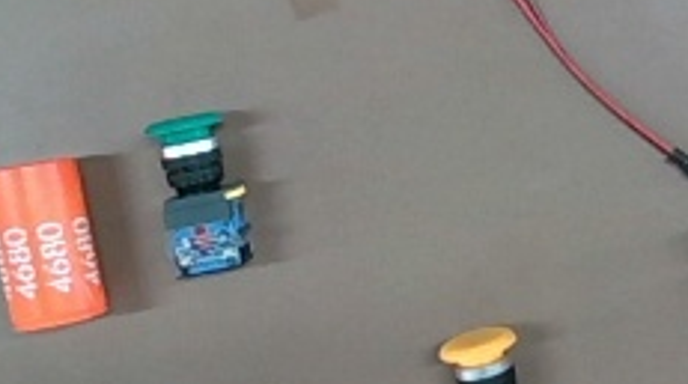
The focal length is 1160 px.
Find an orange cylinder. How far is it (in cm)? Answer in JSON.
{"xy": [46, 263], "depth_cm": 56.0}
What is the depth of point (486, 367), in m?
0.563
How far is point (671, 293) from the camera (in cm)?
58.5
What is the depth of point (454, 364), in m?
0.565
